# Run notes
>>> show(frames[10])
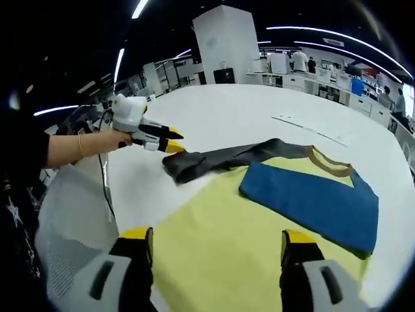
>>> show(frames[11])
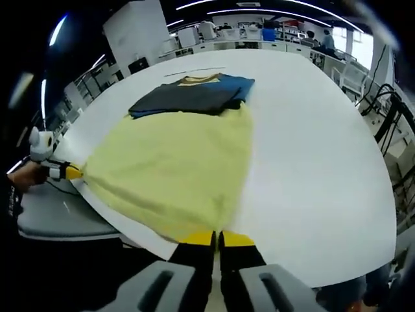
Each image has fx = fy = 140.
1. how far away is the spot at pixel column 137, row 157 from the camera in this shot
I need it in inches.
8.3 in.
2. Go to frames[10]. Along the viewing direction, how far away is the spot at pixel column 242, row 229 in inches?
7.4 in.
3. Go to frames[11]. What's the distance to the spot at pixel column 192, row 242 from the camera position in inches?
3.4 in.
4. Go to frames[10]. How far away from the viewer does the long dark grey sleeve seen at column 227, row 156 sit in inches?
12.1 in.
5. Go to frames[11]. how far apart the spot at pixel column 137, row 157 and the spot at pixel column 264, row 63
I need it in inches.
20.8 in.
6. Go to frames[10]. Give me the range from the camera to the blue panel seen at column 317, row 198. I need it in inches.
7.3 in.
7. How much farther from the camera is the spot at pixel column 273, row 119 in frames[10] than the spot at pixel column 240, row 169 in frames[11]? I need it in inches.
10.3 in.
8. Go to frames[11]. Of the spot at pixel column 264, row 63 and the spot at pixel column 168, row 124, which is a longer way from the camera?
The spot at pixel column 264, row 63.
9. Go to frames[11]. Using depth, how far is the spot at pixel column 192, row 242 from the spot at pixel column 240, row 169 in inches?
4.1 in.
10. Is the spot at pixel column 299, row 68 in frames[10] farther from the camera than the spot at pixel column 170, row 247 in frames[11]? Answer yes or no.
Yes.
